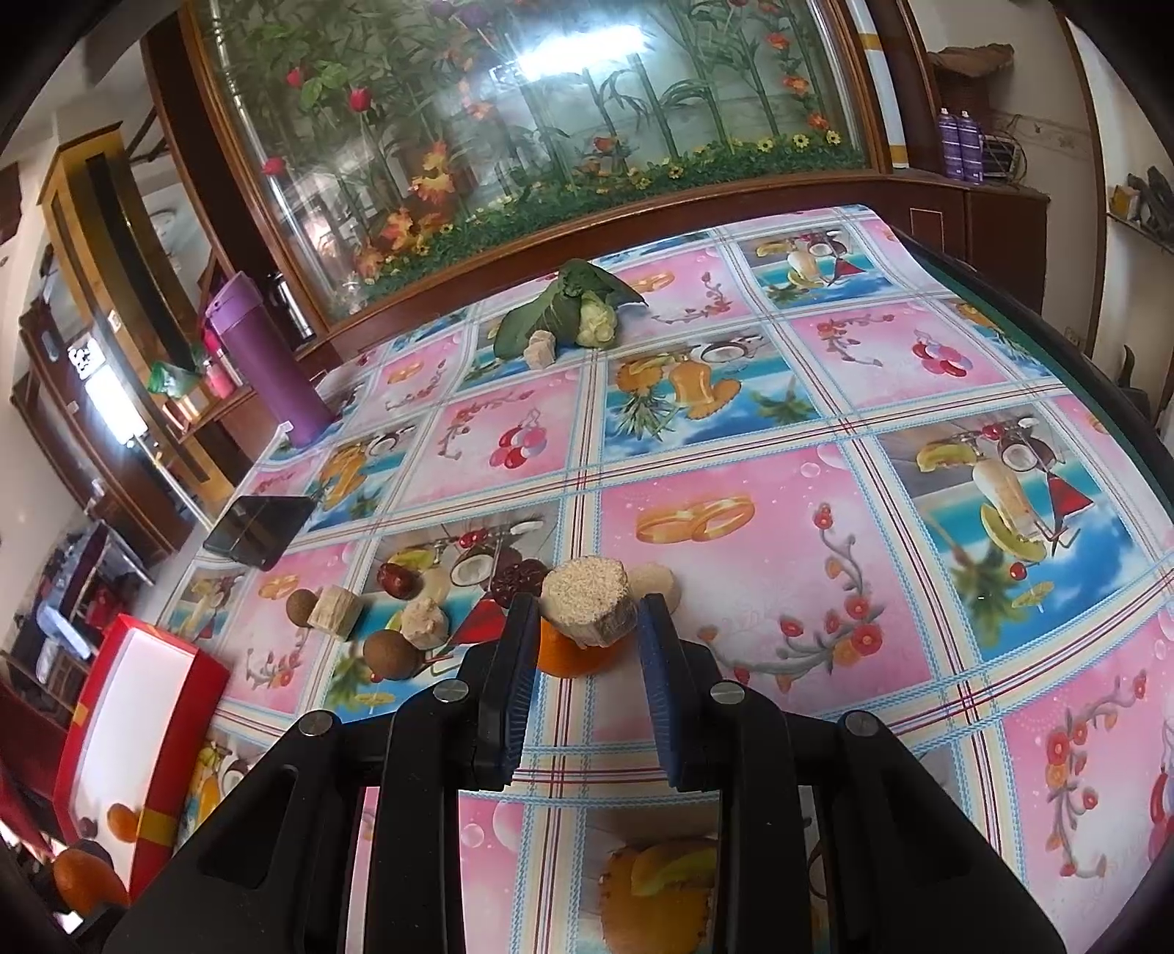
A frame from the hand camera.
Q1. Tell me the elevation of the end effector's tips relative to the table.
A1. about 4.5cm

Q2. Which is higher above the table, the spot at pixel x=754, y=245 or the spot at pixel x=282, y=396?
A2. the spot at pixel x=282, y=396

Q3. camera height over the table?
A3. about 15.4cm

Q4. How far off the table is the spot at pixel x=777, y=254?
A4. about 1.8cm

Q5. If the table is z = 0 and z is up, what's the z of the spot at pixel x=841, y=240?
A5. about 2.3cm

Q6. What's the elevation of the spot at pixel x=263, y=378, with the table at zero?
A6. about 9.7cm

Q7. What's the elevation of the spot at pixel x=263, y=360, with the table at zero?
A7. about 11.5cm

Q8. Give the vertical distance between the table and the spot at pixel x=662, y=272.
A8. about 1.9cm

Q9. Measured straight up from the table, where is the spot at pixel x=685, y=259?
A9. about 2.4cm

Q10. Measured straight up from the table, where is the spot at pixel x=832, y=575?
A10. about 0.0cm

